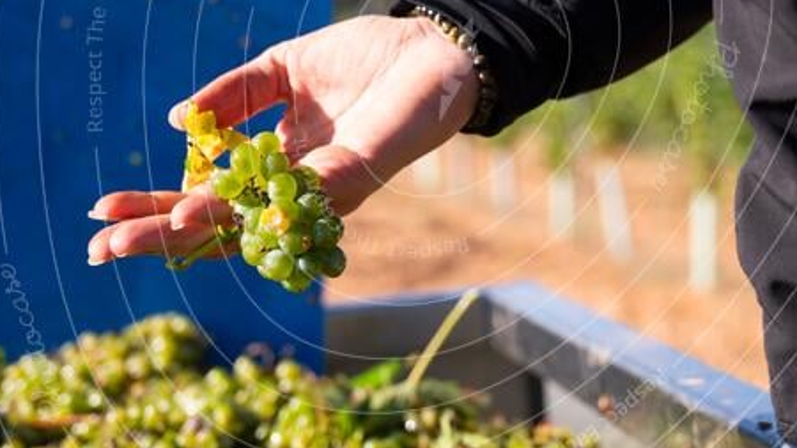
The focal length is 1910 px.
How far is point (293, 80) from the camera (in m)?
0.845
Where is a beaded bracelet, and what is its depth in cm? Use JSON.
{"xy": [475, 62], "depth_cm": 81.5}
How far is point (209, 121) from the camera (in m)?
0.800
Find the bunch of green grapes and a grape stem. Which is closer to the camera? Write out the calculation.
Bunch of green grapes: at (264, 204), depth: about 77.0 cm
Grape stem: at (438, 340), depth: about 111.0 cm
Depths: 77.0 < 111.0
Answer: bunch of green grapes
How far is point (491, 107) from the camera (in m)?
0.826
